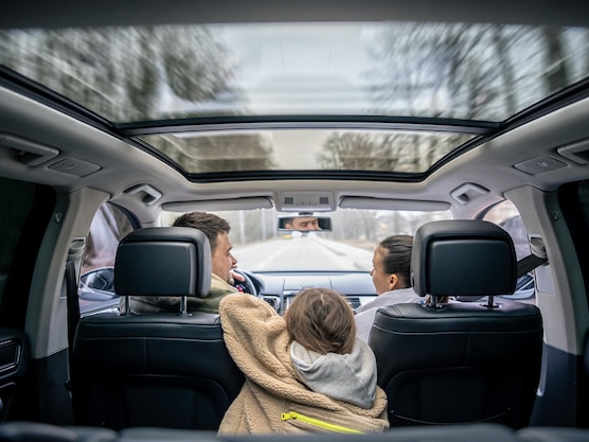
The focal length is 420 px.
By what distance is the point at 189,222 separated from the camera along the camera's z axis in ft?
9.60

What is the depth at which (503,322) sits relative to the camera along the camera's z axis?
7.18 ft

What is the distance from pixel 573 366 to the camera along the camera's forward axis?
2970 mm

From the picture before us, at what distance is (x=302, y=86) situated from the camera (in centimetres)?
217

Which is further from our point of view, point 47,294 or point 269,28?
point 47,294

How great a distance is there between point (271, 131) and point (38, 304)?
2098 millimetres

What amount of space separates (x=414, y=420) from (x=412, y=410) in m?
0.06

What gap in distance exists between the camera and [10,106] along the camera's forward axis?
1.92 meters

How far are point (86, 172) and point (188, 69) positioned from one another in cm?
133

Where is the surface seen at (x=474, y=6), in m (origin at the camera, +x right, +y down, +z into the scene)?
(0.63, -0.75, 1.47)

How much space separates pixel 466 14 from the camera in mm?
1524

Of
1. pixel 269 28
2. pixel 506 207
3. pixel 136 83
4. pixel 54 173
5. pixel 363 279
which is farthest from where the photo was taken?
pixel 363 279

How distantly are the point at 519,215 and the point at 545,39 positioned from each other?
2.15 meters

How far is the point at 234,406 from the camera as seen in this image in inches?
76.1

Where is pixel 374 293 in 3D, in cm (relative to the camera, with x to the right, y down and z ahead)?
(102, 92, 539)

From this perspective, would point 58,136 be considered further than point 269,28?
Yes

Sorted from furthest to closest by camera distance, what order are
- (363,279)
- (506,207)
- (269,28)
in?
(363,279) → (506,207) → (269,28)

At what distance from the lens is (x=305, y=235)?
4.78 meters

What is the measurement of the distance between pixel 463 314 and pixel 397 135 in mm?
1354

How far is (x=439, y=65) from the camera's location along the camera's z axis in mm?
1979

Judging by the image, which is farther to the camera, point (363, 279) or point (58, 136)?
point (363, 279)

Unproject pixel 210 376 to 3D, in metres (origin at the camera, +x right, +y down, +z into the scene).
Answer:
(-0.43, 0.79, 2.16)

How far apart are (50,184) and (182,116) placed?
118cm
